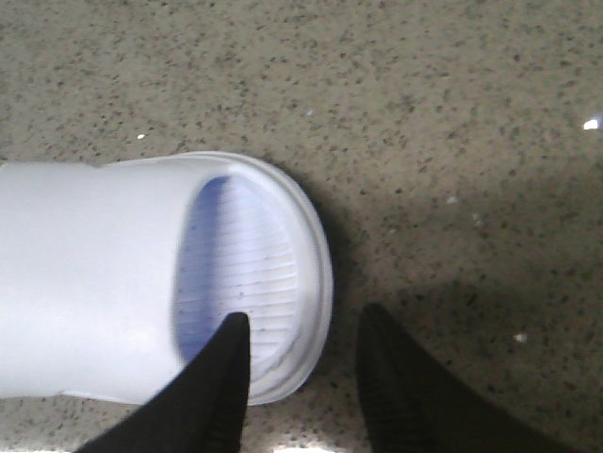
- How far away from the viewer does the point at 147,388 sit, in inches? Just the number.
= 5.9
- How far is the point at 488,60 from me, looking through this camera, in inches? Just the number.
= 7.1
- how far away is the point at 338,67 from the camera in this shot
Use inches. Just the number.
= 8.0
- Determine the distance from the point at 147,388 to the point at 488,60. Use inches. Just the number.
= 6.7
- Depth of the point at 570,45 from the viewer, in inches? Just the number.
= 6.8
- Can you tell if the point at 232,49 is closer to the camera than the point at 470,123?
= nope
